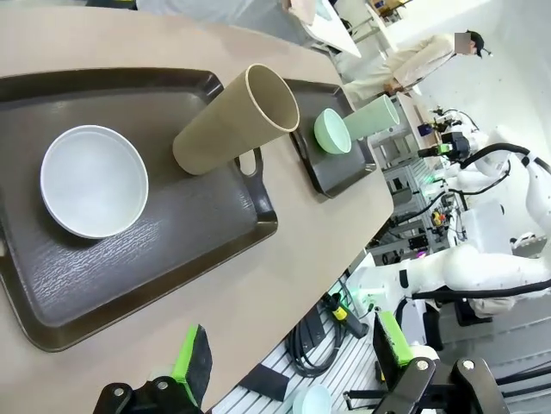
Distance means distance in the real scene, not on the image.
Query: Judging from the image, how far is point (180, 102) from point (176, 47)?
Result: Approximately 4.9 inches.
Query: What distance is point (215, 268) from the camera at?
Result: Approximately 18.0 inches.
Query: At what distance from the camera does point (180, 102) appear?
Result: Approximately 18.9 inches.
Query: Which one is less deep in the scene, point (176, 47) or point (121, 72)?
Result: Point (121, 72).
Query: Let me know the depth of point (119, 377).
Result: Approximately 11.3 inches.
Query: Tell me the distance from the camera to point (489, 76).
Result: Approximately 128.4 inches.
Query: Tell me if point (123, 369) is nearer to the camera than 6 inches.
Result: No.
